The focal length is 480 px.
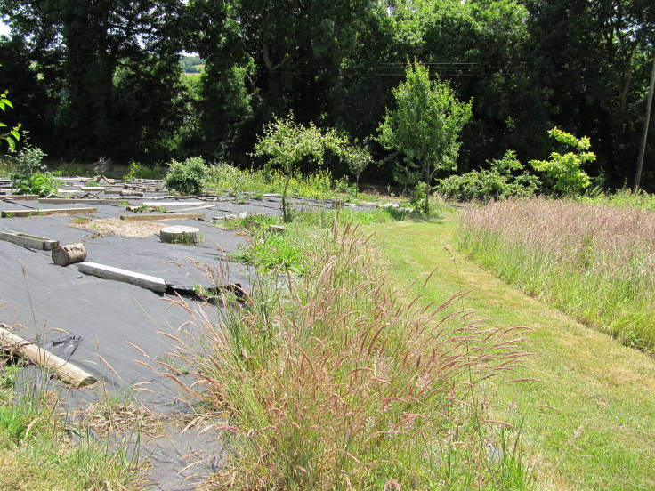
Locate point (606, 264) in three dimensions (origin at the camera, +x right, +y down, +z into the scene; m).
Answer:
(3.41, 0.23, 5.85)

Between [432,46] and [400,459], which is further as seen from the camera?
[432,46]

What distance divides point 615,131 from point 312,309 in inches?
1016

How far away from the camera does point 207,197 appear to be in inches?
574

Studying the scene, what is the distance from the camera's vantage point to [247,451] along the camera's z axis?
2391 millimetres

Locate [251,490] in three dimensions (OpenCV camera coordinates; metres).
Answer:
(-0.37, 1.19, 2.32)

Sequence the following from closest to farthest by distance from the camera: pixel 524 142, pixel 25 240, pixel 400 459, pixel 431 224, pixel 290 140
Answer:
1. pixel 400 459
2. pixel 25 240
3. pixel 290 140
4. pixel 431 224
5. pixel 524 142

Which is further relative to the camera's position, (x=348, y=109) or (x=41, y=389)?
(x=348, y=109)

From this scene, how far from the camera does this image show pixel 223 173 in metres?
18.7

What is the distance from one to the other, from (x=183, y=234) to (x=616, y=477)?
21.3 ft

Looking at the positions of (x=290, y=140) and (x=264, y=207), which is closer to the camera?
(x=290, y=140)

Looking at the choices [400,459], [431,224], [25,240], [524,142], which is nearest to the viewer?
[400,459]

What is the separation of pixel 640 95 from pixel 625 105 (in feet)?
5.36

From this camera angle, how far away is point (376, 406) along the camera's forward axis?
2.47 m

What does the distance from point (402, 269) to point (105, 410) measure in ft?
17.7

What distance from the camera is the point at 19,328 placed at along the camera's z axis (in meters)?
3.86

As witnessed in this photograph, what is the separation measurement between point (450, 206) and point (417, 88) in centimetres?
479

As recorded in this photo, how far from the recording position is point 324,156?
24609mm

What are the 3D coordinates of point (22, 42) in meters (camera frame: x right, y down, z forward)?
(-15.74, -10.50, 24.70)

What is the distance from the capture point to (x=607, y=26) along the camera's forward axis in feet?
73.9

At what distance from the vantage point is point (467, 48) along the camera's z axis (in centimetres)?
2425

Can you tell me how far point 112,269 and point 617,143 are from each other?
25.1 metres

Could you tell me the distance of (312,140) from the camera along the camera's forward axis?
1070 cm
